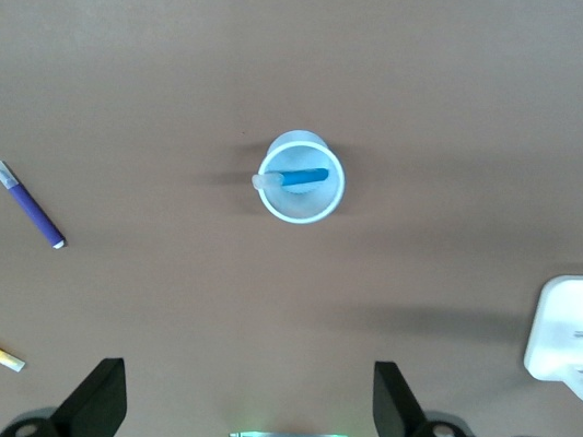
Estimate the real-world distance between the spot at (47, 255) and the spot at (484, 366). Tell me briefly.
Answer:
Roughly 65.7 centimeters in a straight line.
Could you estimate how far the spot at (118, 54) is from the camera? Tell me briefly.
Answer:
Around 49.0 centimeters.
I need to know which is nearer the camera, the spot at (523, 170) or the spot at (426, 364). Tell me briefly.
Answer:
It's the spot at (523, 170).
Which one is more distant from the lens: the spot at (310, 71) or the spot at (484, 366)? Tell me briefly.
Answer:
Farther: the spot at (484, 366)
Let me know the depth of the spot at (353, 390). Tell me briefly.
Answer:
The spot at (353, 390) sits about 65.8 centimeters away.
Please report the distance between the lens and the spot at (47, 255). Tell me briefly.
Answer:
Roughly 57.8 centimeters.
